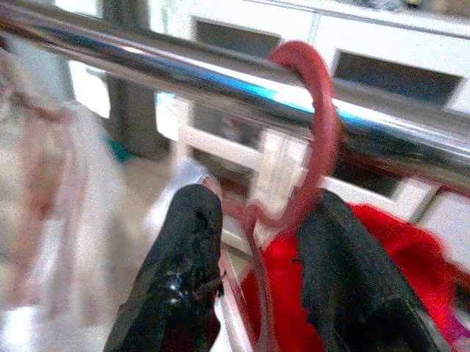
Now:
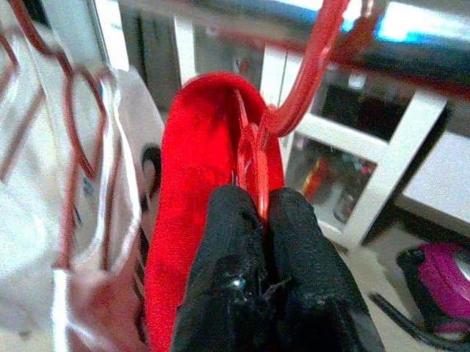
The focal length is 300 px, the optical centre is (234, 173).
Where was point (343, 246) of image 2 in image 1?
hidden
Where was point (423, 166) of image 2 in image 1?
[430, 220]
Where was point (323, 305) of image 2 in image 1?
on the gripper
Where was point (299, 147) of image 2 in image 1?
hidden
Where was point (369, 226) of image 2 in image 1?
hidden
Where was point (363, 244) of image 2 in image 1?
hidden
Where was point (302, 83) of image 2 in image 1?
moved
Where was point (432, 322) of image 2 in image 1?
out of view
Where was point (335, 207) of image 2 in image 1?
hidden
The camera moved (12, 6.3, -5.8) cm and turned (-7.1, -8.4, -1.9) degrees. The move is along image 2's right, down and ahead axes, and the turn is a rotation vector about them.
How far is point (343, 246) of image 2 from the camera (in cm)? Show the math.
Same point in image 1: hidden, so can't triangulate
Depth ≈ 97.9 cm
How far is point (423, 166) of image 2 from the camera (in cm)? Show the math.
Same point in image 1: (430, 220)
Lens distortion: small
With the camera's turn undone = (430, 220) rotated by (7.1, 8.4, 1.9) degrees = (495, 194)
Parallax in x = 495 − 423 = 72 px
Pixels from centre = 495 − 234 = 261 px
Depth = (focal length × move right − pixels from centre × move ahead) ÷ parallax = (300 × 12 − 261 × (-5.8)) ÷ 72 = (3600 − (-1513.8)) ÷ 72 = 5113.8 ÷ 72 = 71.0 cm
